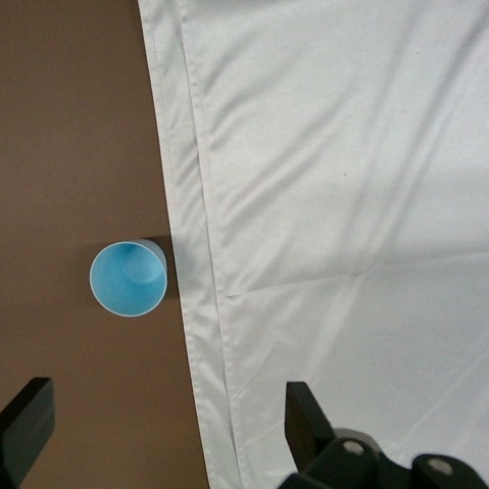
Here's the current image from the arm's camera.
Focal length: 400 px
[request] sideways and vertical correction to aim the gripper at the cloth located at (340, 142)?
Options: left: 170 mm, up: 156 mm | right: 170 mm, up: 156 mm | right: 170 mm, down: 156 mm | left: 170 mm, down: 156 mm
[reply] right: 170 mm, up: 156 mm
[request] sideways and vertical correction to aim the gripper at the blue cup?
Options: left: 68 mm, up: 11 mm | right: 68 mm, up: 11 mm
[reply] left: 68 mm, up: 11 mm
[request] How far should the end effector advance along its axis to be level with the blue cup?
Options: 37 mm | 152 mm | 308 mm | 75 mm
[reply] 308 mm
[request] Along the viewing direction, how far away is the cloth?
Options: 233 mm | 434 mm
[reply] 434 mm
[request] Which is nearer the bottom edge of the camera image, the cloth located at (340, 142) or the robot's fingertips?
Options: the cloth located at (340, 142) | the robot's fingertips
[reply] the robot's fingertips
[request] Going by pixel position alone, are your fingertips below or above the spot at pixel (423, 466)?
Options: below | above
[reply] above
